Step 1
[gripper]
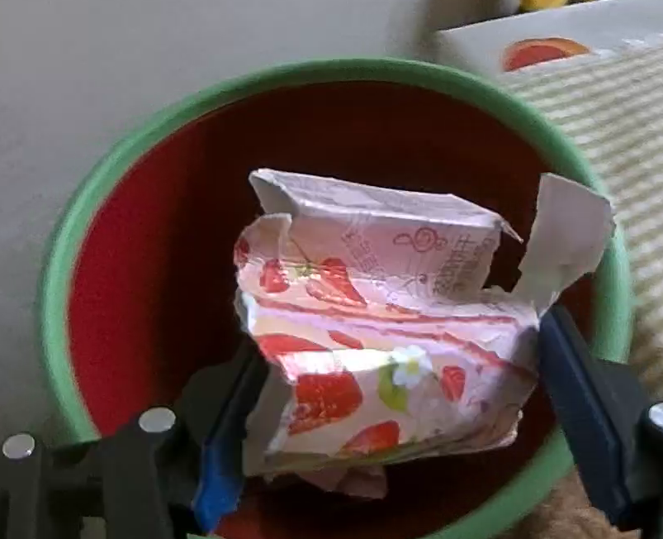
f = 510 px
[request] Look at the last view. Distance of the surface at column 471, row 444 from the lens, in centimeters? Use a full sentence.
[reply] The z-distance from the camera to the surface at column 471, row 444 is 11.0 centimeters.
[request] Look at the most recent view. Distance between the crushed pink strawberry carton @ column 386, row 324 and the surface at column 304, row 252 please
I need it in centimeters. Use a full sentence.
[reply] In the real scene, the crushed pink strawberry carton @ column 386, row 324 and the surface at column 304, row 252 are separated by 2.2 centimeters, point to point.
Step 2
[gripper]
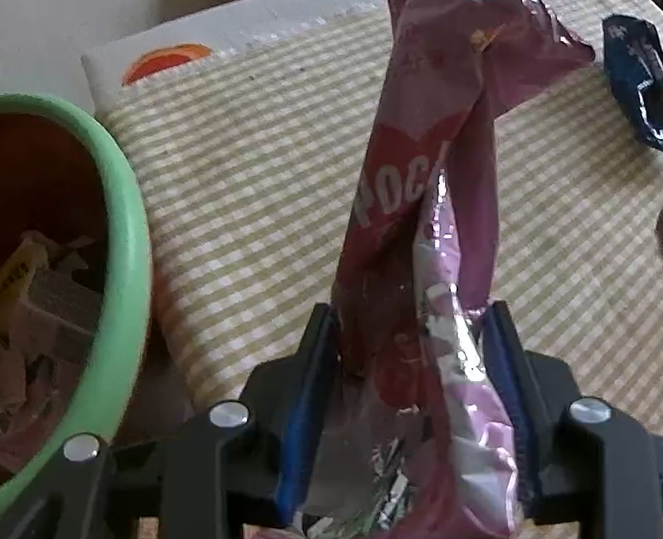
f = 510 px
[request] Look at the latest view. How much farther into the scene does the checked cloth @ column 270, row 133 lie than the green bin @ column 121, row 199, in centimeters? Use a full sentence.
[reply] The distance from the camera to the checked cloth @ column 270, row 133 exceeds that to the green bin @ column 121, row 199 by 7.1 centimeters.
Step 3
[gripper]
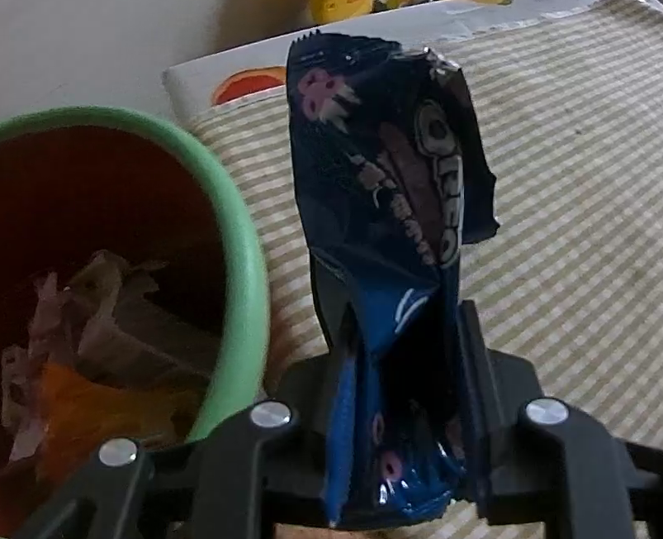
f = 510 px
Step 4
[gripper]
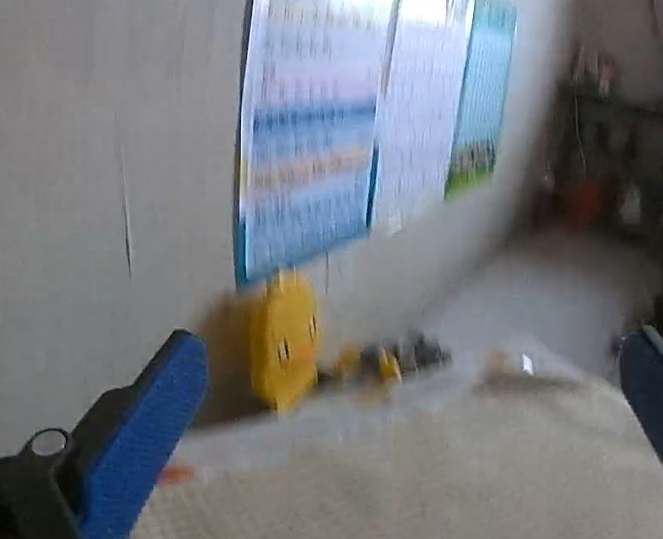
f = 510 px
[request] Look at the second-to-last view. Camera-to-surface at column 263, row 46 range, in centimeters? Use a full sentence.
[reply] From the look of it, the surface at column 263, row 46 is 33.6 centimeters from the camera.
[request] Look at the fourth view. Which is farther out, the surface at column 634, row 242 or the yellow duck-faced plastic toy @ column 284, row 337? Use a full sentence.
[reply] Of the surface at column 634, row 242 and the yellow duck-faced plastic toy @ column 284, row 337, the more distant from the viewpoint is the surface at column 634, row 242.
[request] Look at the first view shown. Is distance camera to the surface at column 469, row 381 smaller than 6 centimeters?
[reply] no
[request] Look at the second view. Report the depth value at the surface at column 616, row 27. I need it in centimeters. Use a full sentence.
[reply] Relative to the camera, the surface at column 616, row 27 sits at a depth of 31.8 centimeters.
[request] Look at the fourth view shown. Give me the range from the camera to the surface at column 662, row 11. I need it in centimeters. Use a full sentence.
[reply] The picture puts the surface at column 662, row 11 at a depth of 191.9 centimeters.
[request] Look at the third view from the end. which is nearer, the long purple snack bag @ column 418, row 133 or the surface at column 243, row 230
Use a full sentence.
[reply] Between the long purple snack bag @ column 418, row 133 and the surface at column 243, row 230, the one more in the foreground is the long purple snack bag @ column 418, row 133.
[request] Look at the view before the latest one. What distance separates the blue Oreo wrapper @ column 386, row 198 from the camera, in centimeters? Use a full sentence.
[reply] The z-distance from the camera to the blue Oreo wrapper @ column 386, row 198 is 11.4 centimeters.
